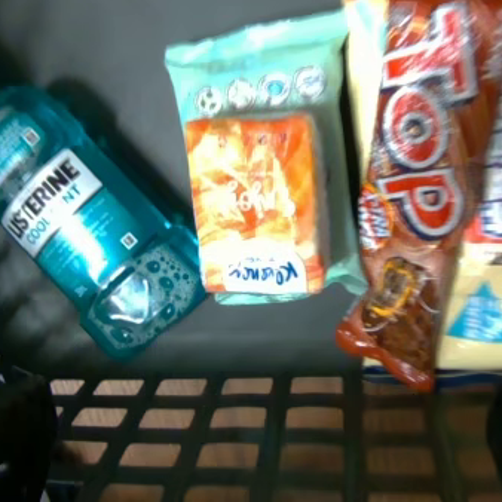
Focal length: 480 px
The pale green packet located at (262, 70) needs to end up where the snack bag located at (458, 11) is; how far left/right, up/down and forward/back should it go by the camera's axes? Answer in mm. 73 millimeters right, 11 millimeters up and 32 millimeters back
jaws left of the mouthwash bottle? no
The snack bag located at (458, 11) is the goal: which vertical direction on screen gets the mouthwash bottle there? up
